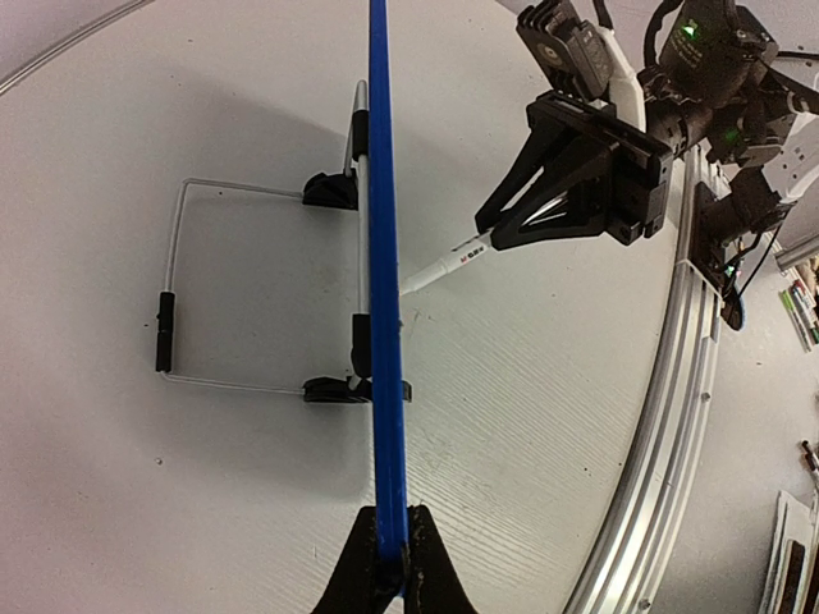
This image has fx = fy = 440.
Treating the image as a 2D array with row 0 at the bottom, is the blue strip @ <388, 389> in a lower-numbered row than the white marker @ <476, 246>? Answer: yes
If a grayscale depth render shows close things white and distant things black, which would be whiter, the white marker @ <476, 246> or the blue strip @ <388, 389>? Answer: the blue strip
